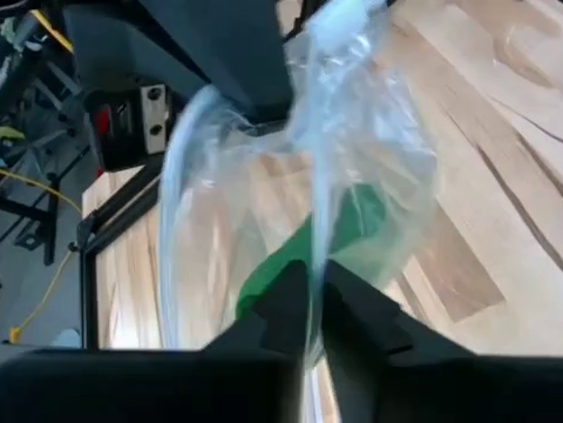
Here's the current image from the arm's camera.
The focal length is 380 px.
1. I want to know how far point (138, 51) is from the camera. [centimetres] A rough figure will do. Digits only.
11
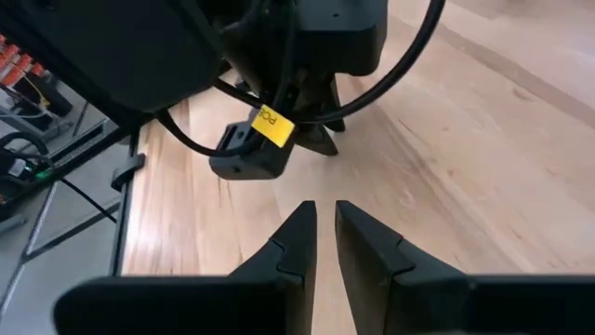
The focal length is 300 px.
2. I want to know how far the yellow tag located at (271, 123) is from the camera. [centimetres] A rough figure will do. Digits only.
17
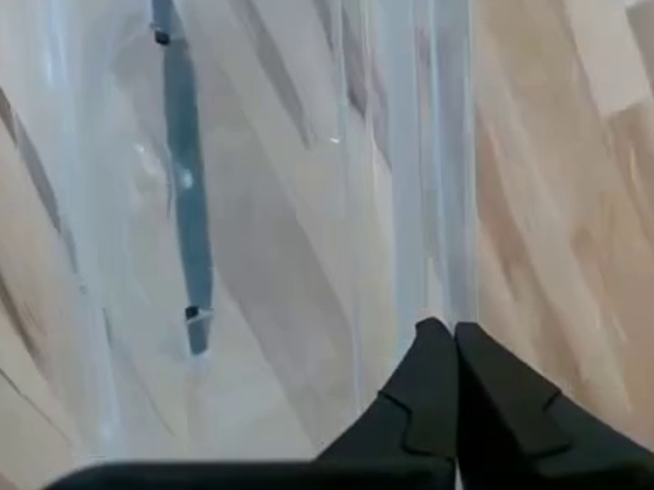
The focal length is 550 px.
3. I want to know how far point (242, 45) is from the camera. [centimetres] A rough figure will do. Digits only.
26
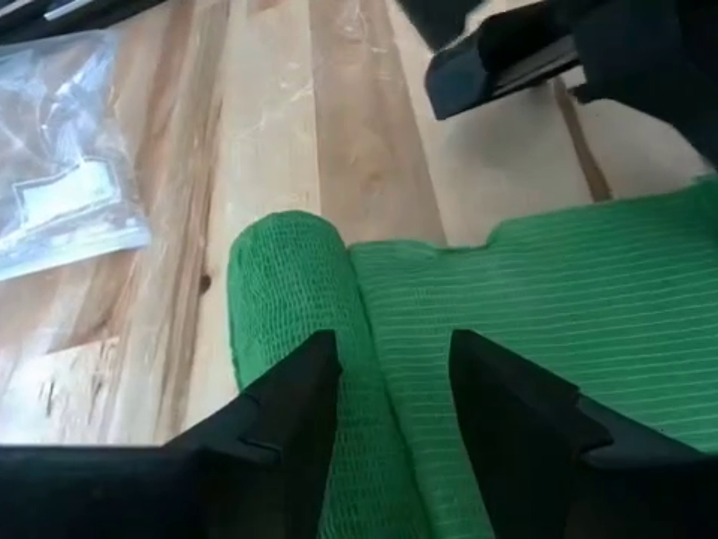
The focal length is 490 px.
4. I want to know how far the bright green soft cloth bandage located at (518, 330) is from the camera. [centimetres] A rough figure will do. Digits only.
14
